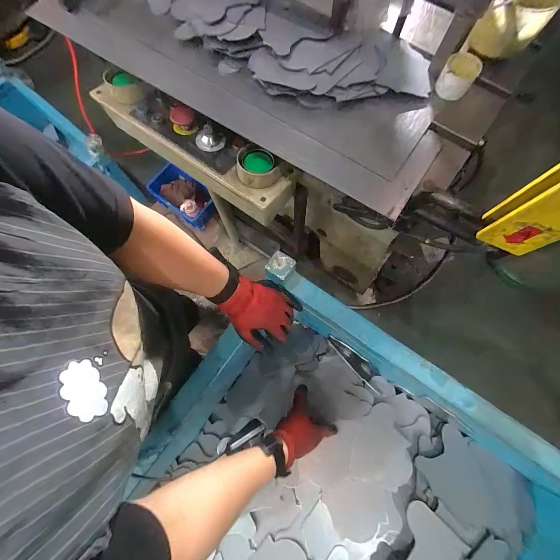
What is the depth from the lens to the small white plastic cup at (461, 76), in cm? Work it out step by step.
Edge pixels: (471, 53), (445, 100)
Actual size parallel to the image plane: about 11.0 cm
Size in the image = sqrt((471 - 445)^2 + (100 - 53)^2) = 54 px
Focal length: about 270 px
Distance = focal length * actual size / size in the image = 270 * 11.0 / 54 = 55.0 cm
